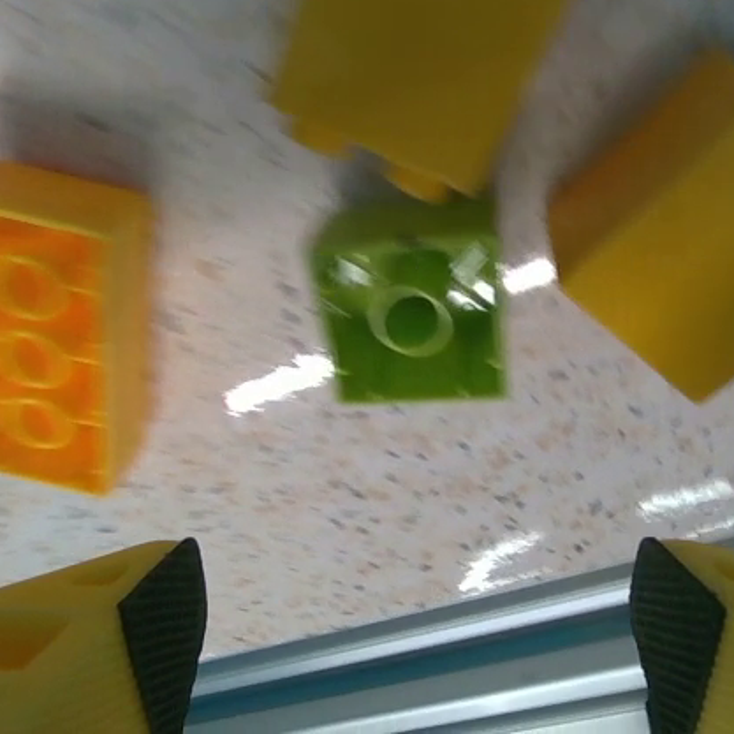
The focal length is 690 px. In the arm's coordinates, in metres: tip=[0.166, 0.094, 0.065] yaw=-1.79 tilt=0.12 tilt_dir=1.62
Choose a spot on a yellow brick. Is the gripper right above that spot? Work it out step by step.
Yellow brick: at (437, 13)
Going straight down, the gripper lands at: (438, 415)
Error right in the picture ≈ 0.000 m
Error up in the picture ≈ 0.068 m
Picture right, in the arm's axes = (cos(yaw), sin(yaw)) = (cos(-1.79), sin(-1.79)) = (-0.217, -0.976)
Picture up, in the arm's axes = (-sin(yaw), cos(yaw)) = (0.976, -0.217)
Move = error right × picture right + error up × picture up = 0.000 × (-0.217, -0.976) + 0.068 × (0.976, -0.217) = (0.066, -0.015) m
Goal = tip + move = (0.166, 0.094) + (0.066, -0.015) = (0.232, 0.079) m
Length of the move = √(0.066² + (-0.015)²) = 0.068 m
Lined up (within 0.02 m)? 0.068 ≥ 0.02, so no
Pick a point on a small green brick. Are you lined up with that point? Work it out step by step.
Small green brick: at (409, 317)
Going straight down, the gripper lands at: (438, 415)
Error right in the picture ≈ -0.005 m
Error up in the picture ≈ 0.018 m
Picture right, in the arm's axes = (cos(yaw), sin(yaw)) = (cos(-1.79), sin(-1.79)) = (-0.217, -0.976)
Picture up, in the arm's axes = (-sin(yaw), cos(yaw)) = (0.976, -0.217)
Move = error right × picture right + error up × picture up = -0.005 × (-0.217, -0.976) + 0.018 × (0.976, -0.217) = (0.019, 0.001) m
Goal = tip + move = (0.166, 0.094) + (0.019, 0.001) = (0.185, 0.095) m
Length of the move = √(0.019² + 0.001²) = 0.019 m
Lined up (within 0.02 m)? 0.019 < 0.02, so yes
